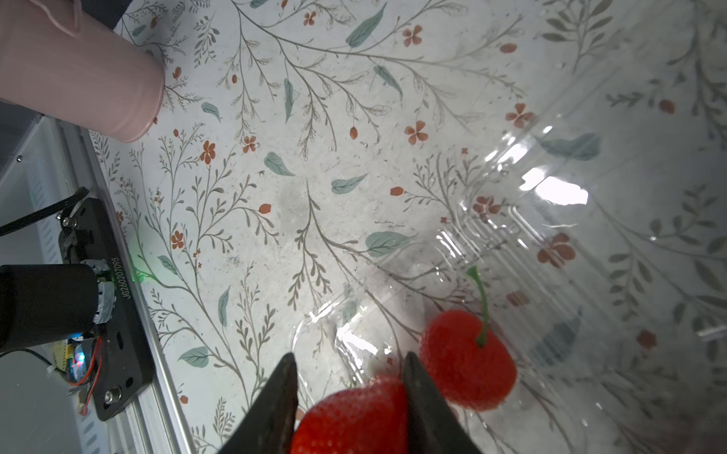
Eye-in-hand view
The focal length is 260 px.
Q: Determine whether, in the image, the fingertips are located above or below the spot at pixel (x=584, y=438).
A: above
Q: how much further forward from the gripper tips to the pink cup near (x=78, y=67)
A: approximately 16.7 cm
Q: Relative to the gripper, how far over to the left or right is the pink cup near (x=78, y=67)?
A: 21.9 cm to the left
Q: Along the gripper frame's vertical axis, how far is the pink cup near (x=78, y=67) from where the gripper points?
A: 10.1 cm up
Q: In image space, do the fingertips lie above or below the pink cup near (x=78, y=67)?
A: below
